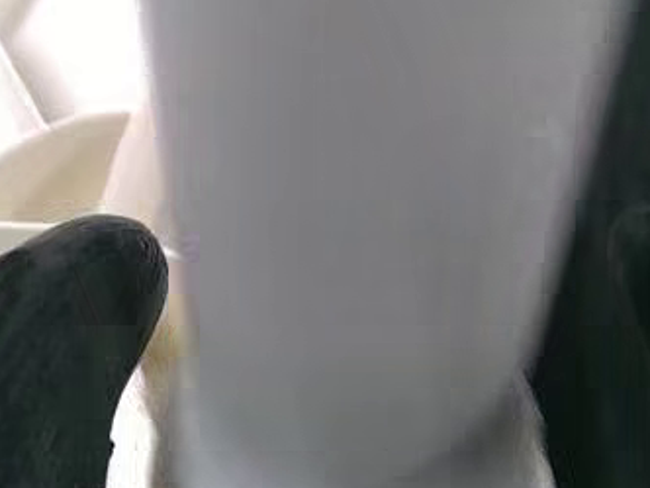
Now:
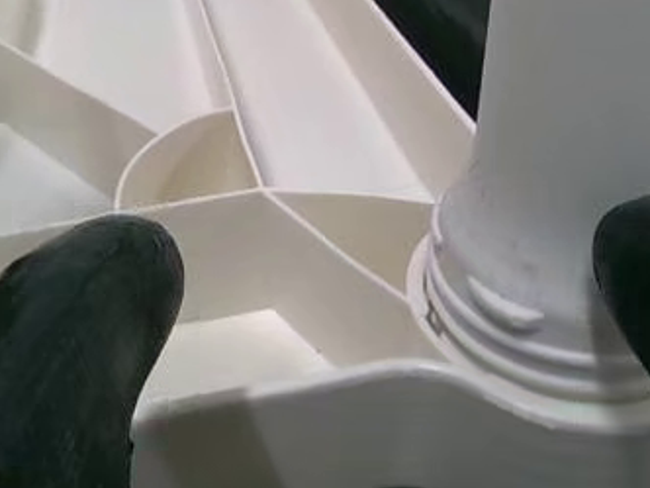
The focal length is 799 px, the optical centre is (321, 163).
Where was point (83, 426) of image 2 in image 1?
on the gripper
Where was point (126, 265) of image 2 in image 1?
on the gripper
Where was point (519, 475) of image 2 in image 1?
out of view
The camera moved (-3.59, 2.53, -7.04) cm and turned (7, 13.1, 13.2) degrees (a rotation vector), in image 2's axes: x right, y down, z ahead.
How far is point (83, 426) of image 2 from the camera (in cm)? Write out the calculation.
Same point in image 1: it moves with the camera, so can't triangulate
Estimated depth ≈ 6.7 cm
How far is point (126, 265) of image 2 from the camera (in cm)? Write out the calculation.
Same point in image 1: it moves with the camera, so can't triangulate
Estimated depth ≈ 8.6 cm
